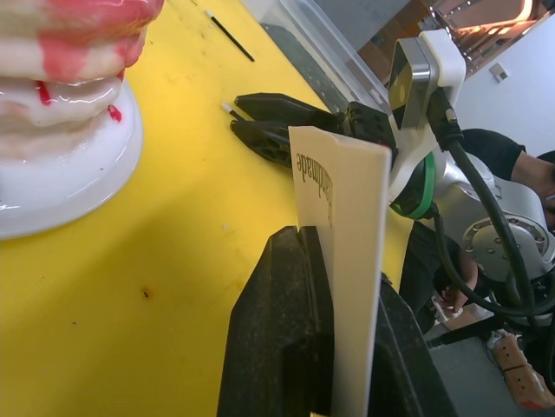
1. What distance separates the spot at pixel x=453, y=217 from the spot at pixel x=102, y=58 in centimetres?
approx. 24.8cm
2. What distance separates the spot at pixel x=76, y=237 from the spot at pixel x=300, y=167 in centimetres?
approx. 7.6cm
3. What distance separates the spot at pixel x=167, y=374 from the spot at pixel x=393, y=295 in centimetres?
approx. 7.8cm
4. How far back from the lens is the spot at pixel x=167, y=374 in centimetres?
approx. 10.6cm
5. does the spot at pixel x=76, y=237 sit closer to the lens than the spot at pixel x=62, y=45 does
True or false?
false
6. what is distance of the spot at pixel x=102, y=58 to the camera
[centimetres]
approx. 9.1cm
7. The spot at pixel x=453, y=217 is less than 60cm from camera, true? True or false?
true
